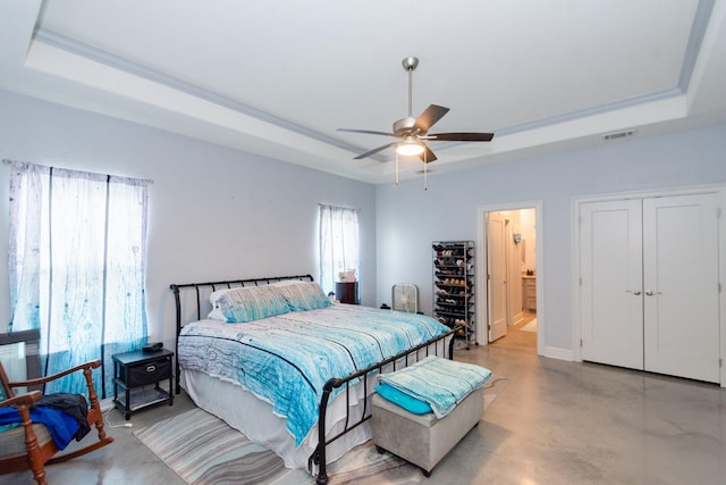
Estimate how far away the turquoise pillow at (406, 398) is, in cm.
242.7
